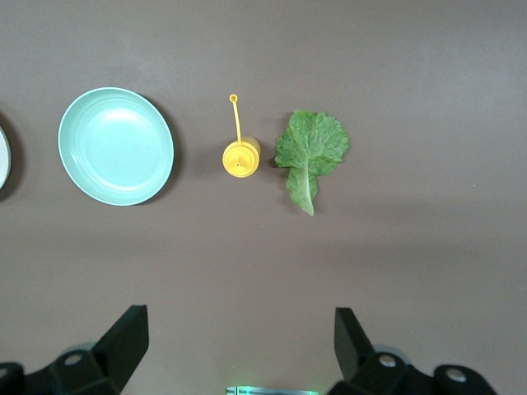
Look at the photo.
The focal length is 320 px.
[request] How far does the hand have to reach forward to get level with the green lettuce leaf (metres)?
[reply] 0.380 m
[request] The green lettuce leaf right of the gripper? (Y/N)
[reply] Y
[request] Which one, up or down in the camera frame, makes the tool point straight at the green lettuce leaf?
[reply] Up
